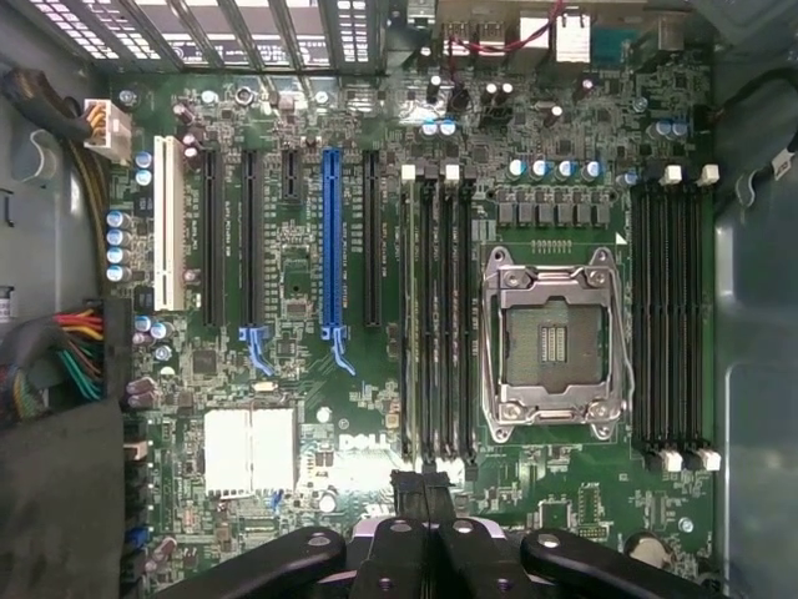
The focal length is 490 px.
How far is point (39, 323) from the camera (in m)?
0.20
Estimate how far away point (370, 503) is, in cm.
25.9
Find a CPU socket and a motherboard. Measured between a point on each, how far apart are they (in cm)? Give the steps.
CPU socket: pixel (555, 367), depth ≈ 26.2 cm
Motherboard: pixel (383, 275), depth ≈ 26.0 cm
Gap in the image plane ≈ 10.4 cm
Depth gap = 26.2 − 26.0 = 0.2 cm
Distance = √(gap in the image plane² + depth gap²) = √(10.4² + 0.2²) = 10.4 cm
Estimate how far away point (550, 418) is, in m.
0.26
